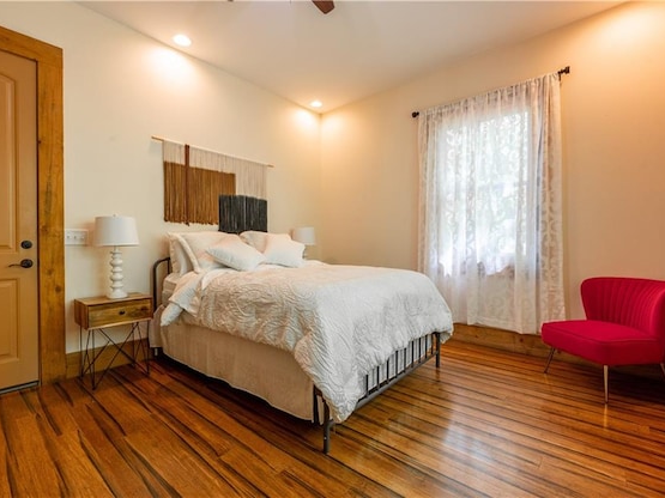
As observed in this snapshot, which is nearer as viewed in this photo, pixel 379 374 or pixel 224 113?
pixel 379 374

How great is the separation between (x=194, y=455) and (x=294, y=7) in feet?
10.5

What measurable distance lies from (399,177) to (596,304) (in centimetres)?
229

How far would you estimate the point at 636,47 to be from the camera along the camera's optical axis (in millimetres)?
2741

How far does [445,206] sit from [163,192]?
2.91 m

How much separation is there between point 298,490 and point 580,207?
3099mm

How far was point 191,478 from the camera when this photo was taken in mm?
1450

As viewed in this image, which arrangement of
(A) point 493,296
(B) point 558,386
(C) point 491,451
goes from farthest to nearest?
(A) point 493,296 → (B) point 558,386 → (C) point 491,451

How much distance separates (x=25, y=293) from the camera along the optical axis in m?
2.25

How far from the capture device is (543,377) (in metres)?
2.71

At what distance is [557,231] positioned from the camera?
301 centimetres

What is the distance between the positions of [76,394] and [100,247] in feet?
3.66

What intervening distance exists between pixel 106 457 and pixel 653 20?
466 centimetres

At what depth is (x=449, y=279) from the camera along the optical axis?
3.66m

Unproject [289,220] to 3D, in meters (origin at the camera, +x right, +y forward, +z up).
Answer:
(-0.59, 4.41, 0.38)

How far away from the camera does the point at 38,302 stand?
230cm

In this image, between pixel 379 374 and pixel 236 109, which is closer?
pixel 379 374

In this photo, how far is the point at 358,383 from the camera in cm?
177

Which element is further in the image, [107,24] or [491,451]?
[107,24]

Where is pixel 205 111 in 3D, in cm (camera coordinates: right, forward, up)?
(-137, 344, 147)

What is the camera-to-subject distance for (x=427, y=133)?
12.5 ft

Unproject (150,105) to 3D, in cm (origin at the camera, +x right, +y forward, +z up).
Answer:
(-171, 298, 134)

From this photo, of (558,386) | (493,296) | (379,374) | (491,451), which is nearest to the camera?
(491,451)
